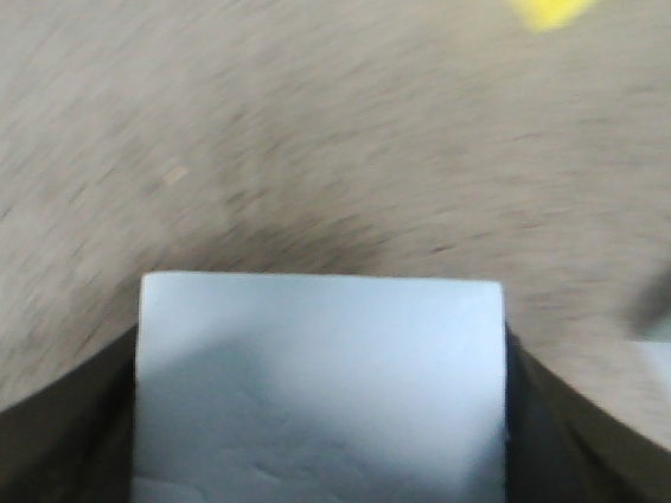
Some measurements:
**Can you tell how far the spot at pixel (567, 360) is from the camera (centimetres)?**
About 19.9cm

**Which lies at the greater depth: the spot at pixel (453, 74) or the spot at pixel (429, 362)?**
The spot at pixel (453, 74)

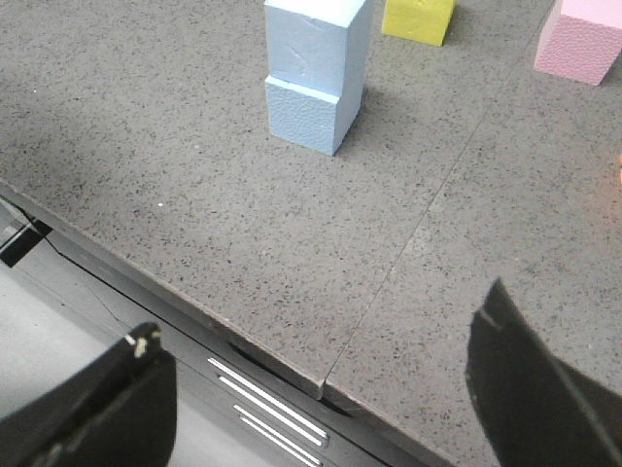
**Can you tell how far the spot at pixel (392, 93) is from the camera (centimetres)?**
About 44.4cm

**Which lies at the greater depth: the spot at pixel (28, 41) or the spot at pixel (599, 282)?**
The spot at pixel (28, 41)

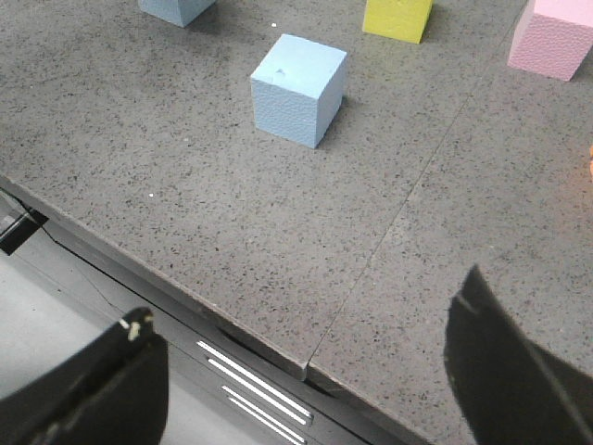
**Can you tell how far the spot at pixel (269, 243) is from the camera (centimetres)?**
About 34.9cm

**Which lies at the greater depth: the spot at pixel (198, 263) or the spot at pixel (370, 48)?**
The spot at pixel (370, 48)

